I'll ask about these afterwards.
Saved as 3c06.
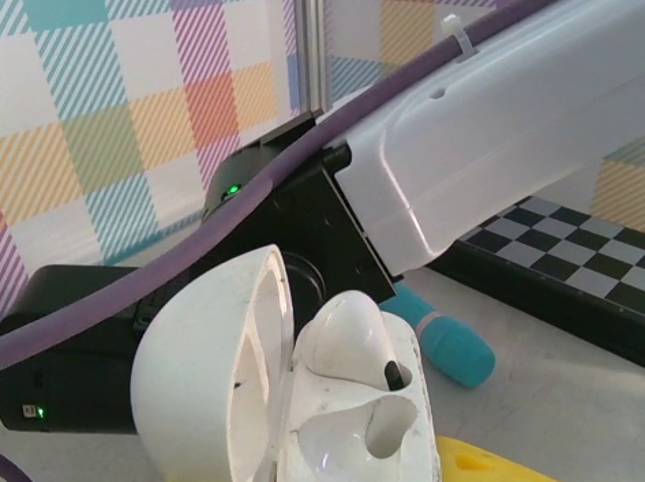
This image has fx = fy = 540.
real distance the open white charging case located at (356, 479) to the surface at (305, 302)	11.4 cm.
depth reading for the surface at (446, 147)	17.3 cm.
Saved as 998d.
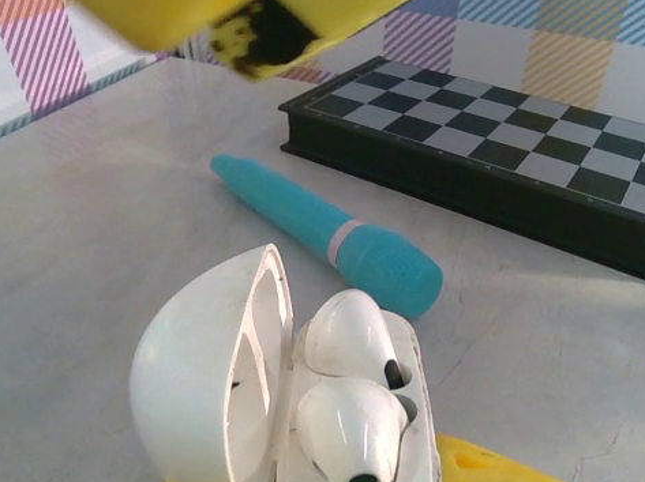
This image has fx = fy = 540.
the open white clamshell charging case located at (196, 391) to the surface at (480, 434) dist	24.5 cm.
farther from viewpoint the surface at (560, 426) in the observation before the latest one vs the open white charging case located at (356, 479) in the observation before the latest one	The surface at (560, 426) in the observation before the latest one.
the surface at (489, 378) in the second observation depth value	29.6 cm.
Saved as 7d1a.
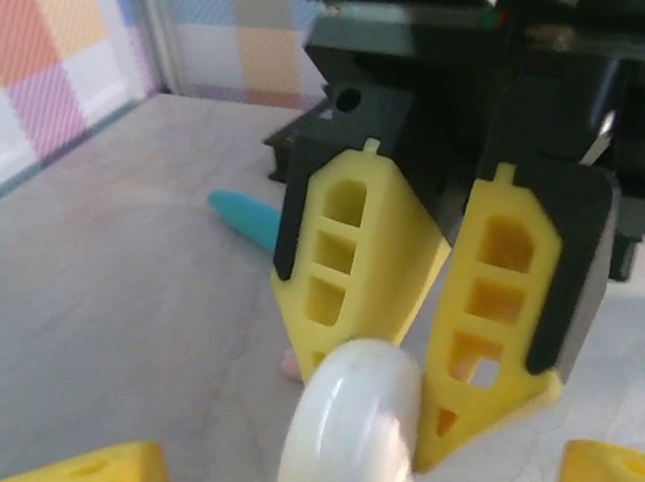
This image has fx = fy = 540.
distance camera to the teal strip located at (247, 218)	46.8 cm.
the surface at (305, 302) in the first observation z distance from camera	17.7 cm.
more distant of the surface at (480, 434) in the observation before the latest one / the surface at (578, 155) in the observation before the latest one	The surface at (578, 155) in the observation before the latest one.
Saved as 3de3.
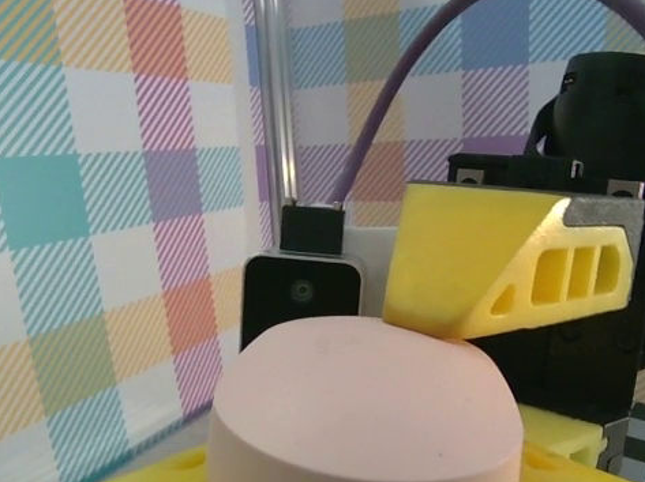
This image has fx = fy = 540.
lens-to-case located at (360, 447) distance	5.5 cm.
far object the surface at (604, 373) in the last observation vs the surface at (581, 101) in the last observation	The surface at (581, 101) in the last observation.
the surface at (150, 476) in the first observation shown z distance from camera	38.8 cm.
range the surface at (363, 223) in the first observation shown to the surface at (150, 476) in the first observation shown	30.8 cm.
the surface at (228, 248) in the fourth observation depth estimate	79.9 cm.
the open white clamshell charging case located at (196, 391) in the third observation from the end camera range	5.7 cm.
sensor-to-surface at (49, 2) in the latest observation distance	56.2 cm.
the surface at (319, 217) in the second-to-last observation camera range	12.4 cm.
